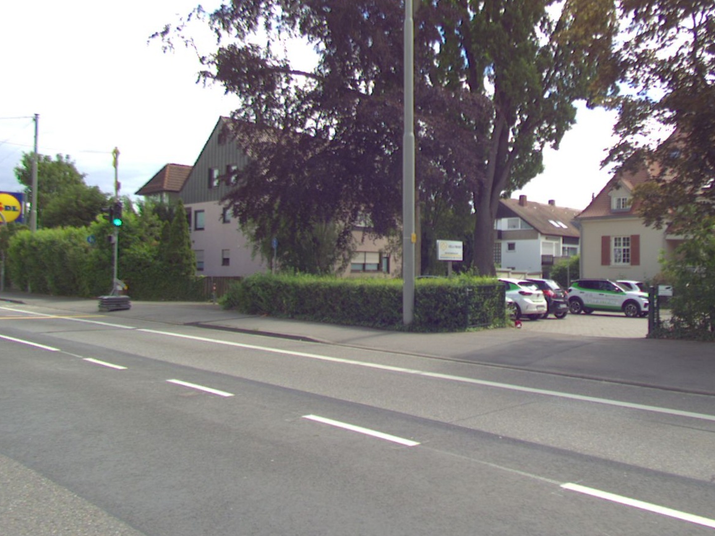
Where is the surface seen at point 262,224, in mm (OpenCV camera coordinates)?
(-3634, -1641, 24622)

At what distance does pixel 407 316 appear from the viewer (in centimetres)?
1476

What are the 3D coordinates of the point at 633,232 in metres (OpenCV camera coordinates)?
(16.58, -2.04, 35.36)

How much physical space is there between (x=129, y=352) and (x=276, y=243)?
45.6 feet

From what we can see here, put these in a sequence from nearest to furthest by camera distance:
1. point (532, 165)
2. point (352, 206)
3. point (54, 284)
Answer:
point (352, 206), point (532, 165), point (54, 284)

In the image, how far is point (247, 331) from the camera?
16.9m

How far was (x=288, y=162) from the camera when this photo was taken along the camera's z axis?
2395 centimetres

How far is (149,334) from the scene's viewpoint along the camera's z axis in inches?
677

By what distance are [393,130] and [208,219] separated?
24309 millimetres

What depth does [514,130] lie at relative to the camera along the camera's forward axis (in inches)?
1282

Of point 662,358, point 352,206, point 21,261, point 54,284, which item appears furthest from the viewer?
point 21,261

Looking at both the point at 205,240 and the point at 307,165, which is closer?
the point at 307,165

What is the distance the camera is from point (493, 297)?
15647mm

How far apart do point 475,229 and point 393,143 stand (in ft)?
37.4

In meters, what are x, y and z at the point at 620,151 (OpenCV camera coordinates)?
(5.29, -2.27, 11.82)

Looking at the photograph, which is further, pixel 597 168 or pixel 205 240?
pixel 205 240

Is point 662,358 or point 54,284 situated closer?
point 662,358

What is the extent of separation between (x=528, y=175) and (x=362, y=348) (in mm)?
20382

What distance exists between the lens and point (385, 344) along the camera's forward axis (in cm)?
1374

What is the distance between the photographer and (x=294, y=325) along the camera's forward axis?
17836 millimetres

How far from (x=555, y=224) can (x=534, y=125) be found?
45633mm

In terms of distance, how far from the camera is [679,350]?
36.6 feet

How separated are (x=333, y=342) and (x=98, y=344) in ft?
16.3
